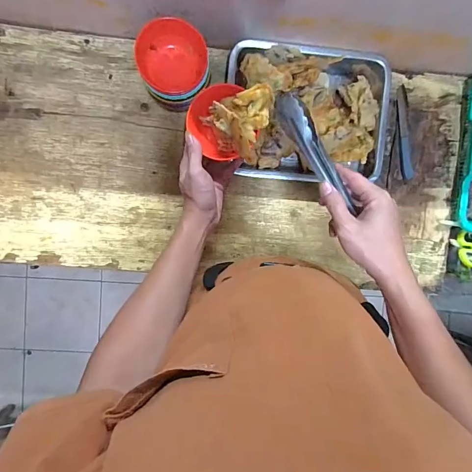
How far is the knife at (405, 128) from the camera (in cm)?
68.5
